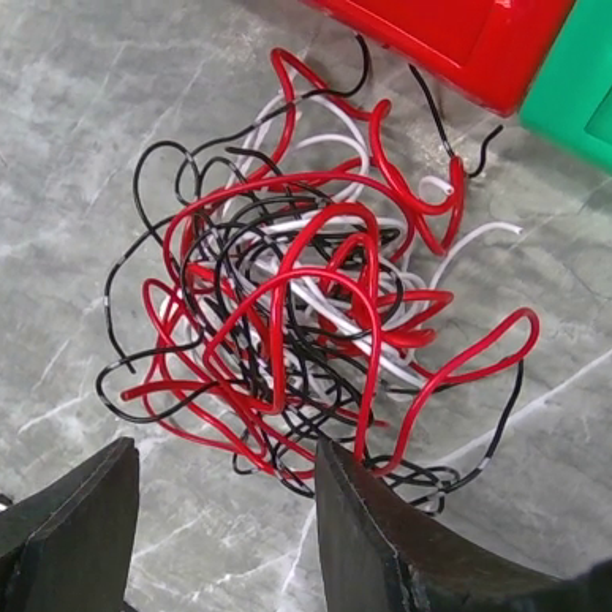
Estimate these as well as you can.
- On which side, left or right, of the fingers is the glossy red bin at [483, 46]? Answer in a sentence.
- To bring the tool in line with the glossy red bin, nudge it right.
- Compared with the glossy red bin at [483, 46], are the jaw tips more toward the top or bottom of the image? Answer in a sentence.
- The jaw tips are closer to the bottom edge than the glossy red bin at [483, 46].
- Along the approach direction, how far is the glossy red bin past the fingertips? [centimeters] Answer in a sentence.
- The forward offset of the glossy red bin from the gripper's fingertips along the tool axis is 7.1 cm.
